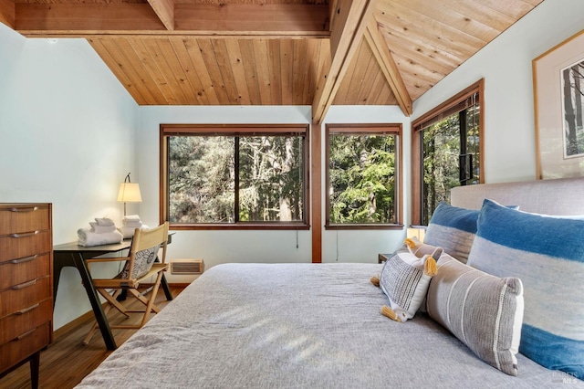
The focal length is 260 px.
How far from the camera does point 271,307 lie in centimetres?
121

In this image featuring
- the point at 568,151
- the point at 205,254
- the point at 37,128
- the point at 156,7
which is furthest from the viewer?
the point at 205,254

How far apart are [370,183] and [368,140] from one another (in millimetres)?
575

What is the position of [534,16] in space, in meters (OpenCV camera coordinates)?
(1.43, -1.05, 1.53)

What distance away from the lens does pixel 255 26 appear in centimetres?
190

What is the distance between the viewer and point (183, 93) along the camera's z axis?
3.13 m

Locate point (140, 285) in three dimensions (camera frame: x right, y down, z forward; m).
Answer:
(-1.91, 1.15, 3.28)

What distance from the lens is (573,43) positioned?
1.29 m

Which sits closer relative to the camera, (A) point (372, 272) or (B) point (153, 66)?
(A) point (372, 272)

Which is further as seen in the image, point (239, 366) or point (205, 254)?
point (205, 254)

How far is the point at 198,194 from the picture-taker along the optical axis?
339 centimetres

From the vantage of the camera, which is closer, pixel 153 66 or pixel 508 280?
pixel 508 280

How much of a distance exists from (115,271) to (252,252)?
5.04 feet

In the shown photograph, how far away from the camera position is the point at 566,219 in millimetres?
837

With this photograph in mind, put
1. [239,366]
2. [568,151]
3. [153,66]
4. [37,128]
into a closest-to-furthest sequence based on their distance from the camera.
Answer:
1. [239,366]
2. [568,151]
3. [37,128]
4. [153,66]

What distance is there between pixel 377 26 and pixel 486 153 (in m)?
1.42

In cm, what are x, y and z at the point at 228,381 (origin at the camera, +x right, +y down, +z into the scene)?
(-17, 51, 71)

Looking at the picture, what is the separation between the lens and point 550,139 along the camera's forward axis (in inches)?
55.9

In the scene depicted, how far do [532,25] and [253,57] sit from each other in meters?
2.20

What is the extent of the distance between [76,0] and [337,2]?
201 cm

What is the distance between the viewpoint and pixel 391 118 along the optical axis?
3295 millimetres

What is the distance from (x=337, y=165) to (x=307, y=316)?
247cm

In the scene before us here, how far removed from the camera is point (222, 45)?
2.56 metres
